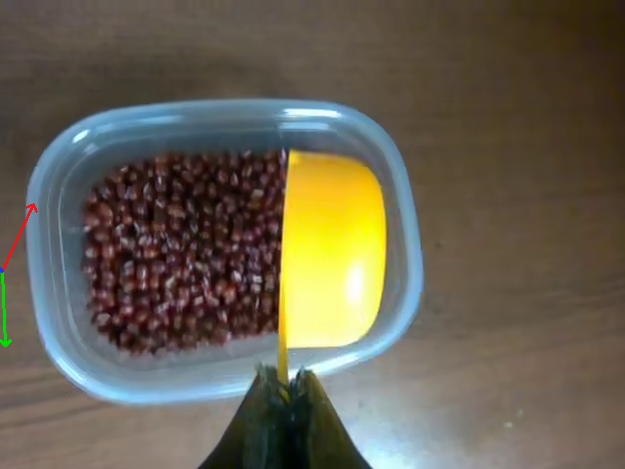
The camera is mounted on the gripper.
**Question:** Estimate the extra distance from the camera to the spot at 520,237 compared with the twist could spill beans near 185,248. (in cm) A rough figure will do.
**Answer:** Around 12 centimeters

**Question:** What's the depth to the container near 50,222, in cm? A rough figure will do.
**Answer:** Around 15 centimeters

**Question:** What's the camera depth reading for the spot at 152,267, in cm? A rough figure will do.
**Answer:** Around 18 centimeters

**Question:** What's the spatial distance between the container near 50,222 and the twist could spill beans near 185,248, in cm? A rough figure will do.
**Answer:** Around 6 centimeters

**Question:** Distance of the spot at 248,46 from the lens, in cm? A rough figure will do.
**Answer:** Around 26 centimeters

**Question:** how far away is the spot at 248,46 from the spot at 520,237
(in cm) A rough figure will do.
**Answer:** Around 23 centimeters

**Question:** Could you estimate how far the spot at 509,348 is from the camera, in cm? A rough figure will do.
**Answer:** Around 30 centimeters

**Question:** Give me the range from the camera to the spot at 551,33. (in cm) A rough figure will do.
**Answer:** Around 35 centimeters

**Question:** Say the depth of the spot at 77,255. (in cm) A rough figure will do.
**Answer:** Around 17 centimeters

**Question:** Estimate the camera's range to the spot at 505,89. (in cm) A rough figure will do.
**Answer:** Around 32 centimeters

